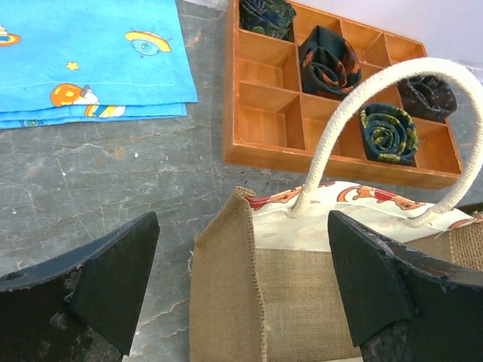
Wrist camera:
Q: How far to the side of the end effector does the bag seen at (279, 311) lie? Measure in cm. A rough figure will do. Count right as positive.
A: 4
Q: How much further along its pointing direction must the tool tip go to reach the level of the bag seen at (279, 311)? Measure in cm. A rough figure will do.
A: 1
